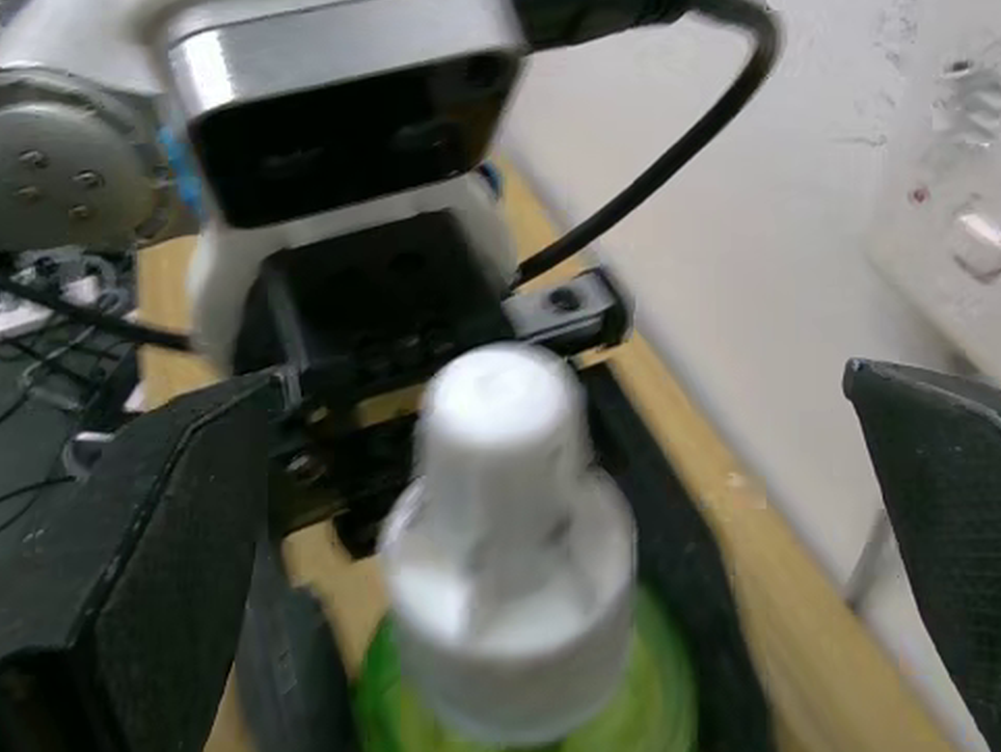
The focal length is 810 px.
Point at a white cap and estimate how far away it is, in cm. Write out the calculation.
Location: (507, 543)
Opposite edges: (381, 545), (634, 545)
Span in pixels = 634 - 381 = 253 px
Physical span ~ 3.1 cm
Depth = focal length * physical span / span in pixels = 810 * 3.1 / 253 = 9.9 cm
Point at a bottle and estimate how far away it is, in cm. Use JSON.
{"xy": [526, 682], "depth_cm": 9.4}
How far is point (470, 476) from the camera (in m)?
0.088
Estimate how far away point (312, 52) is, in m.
0.095
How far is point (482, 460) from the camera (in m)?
0.087
